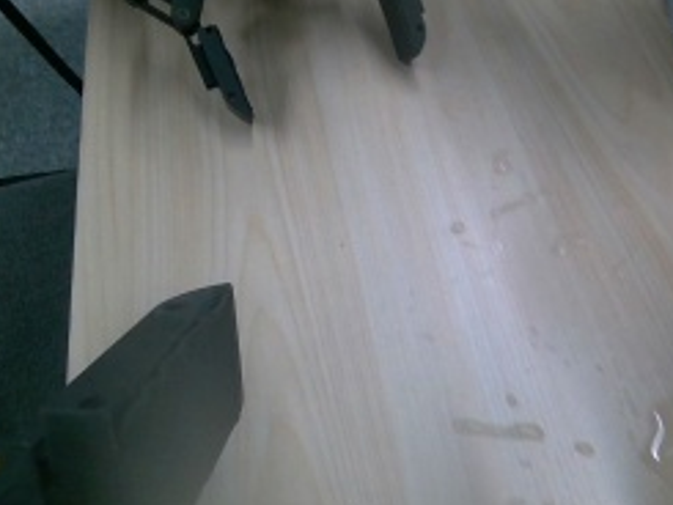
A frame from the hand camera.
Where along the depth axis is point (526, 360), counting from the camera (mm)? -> 200 mm.
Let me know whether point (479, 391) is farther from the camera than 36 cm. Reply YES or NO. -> NO.
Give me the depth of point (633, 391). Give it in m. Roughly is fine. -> 0.19 m.
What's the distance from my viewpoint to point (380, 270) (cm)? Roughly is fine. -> 23 cm.
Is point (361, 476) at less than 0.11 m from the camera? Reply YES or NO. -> NO.
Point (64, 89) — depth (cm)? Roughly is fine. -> 136 cm.
